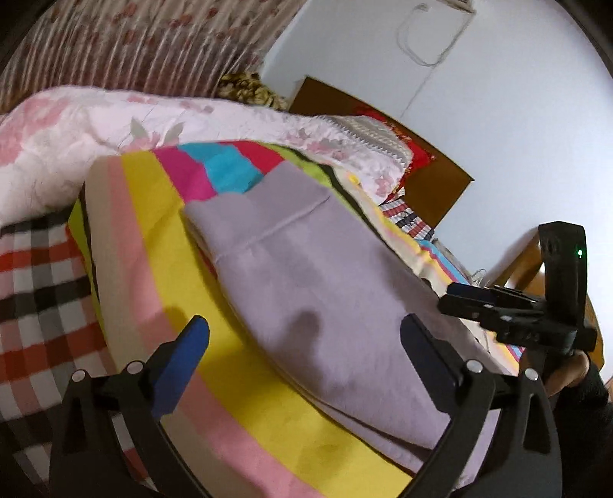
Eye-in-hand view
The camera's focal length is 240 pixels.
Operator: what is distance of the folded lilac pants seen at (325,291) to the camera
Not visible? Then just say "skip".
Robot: roughly 17.4 cm
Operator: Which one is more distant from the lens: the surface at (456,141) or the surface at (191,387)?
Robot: the surface at (456,141)
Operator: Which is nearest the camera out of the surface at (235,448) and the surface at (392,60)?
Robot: the surface at (235,448)
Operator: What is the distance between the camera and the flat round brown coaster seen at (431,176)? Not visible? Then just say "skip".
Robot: skip
